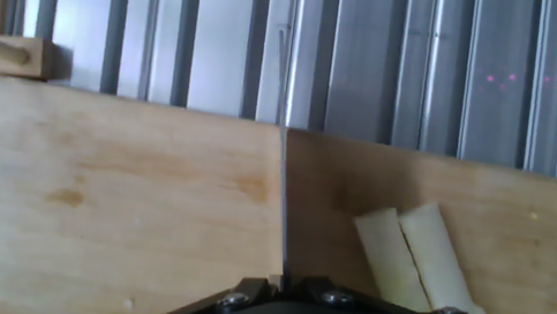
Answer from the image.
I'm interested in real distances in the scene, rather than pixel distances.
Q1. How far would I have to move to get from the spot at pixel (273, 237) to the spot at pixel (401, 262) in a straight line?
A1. approx 7.0 cm

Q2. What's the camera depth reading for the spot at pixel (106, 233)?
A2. It's about 29.1 cm away.

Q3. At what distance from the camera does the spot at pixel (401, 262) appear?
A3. That's 27.6 cm.

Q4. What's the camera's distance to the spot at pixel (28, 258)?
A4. The spot at pixel (28, 258) sits about 29.2 cm away.

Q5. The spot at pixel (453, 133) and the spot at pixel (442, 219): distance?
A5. About 4.9 cm apart.

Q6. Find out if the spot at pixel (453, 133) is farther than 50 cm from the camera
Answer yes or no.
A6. no

